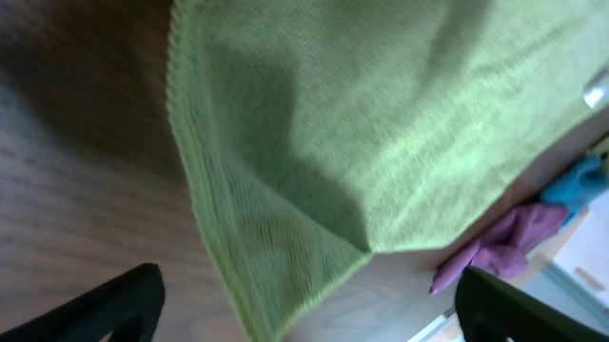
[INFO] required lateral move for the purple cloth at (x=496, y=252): Right.
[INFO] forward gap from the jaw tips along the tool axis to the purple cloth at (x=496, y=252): 24.7 cm.
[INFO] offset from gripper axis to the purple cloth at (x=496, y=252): Right: 25.1 cm / down: 20.2 cm.
